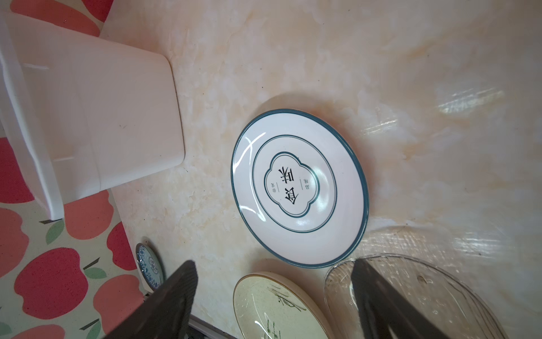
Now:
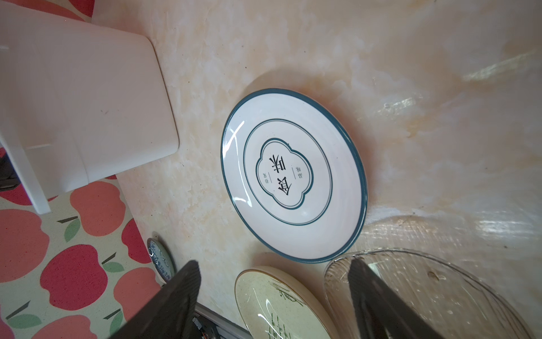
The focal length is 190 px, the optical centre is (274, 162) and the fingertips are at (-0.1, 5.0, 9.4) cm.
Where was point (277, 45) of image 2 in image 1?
[294, 72]
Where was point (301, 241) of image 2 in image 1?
[303, 248]
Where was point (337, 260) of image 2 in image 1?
[337, 265]
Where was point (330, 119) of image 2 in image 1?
[338, 139]
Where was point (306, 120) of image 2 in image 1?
[316, 138]
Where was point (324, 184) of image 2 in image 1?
[329, 195]
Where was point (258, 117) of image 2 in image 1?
[271, 132]
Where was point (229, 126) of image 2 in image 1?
[244, 137]
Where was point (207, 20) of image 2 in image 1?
[229, 42]
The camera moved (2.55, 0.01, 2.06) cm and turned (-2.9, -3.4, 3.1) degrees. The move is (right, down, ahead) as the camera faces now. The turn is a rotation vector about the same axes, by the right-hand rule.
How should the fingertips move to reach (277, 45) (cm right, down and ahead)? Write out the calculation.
Match in image 1: (294, 72)
Lens distortion: small
With the camera's turn undone = (294, 72) rotated by (2.9, 3.4, -3.1) degrees = (301, 58)
Shift in x = 301 − 277 = 24 px
Pixels from centre = 301 − 274 = 27 px
Depth = (focal length × move right − pixels from centre × move ahead) / shift = (190 × 2.55 − 27 × 2.06) / 24 = (484.5 − 55.62) / 24 = 428.88 / 24 = 17.9 cm
Right of the camera ≈ 0.3 cm
Down from the camera ≈ -10.4 cm
From the fingertips = (right, down, depth) − fingertips = (0.3, -10.4, 17.9) − (-0.1, 5.0, 9.4) = (0.4, -15.4, 8.5) cm
Would the fingertips close on that exact spot? no
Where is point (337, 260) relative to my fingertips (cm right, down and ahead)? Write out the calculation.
Match in image 1: (337, 265)
Lens distortion: small
With the camera's turn undone = (337, 265) rotated by (2.9, 3.4, -3.1) degrees = (353, 251)
Shift in x = 353 − 337 = 16 px
Pixels from centre = 353 − 274 = 79 px
Depth = (focal length × move right − pixels from centre × move ahead) / shift = (190 × 2.55 − 79 × 2.06) / 16 = (484.5 − 162.74) / 16 = 321.76 / 16 = 20.1 cm
Right of the camera ≈ 6.7 cm
Down from the camera ≈ 9.7 cm
From the fingertips = (right, down, depth) − fingertips = (6.7, 9.7, 20.1) − (-0.1, 5.0, 9.4) = (6.8, 4.7, 10.7) cm
Would the fingertips close on that exact spot? no
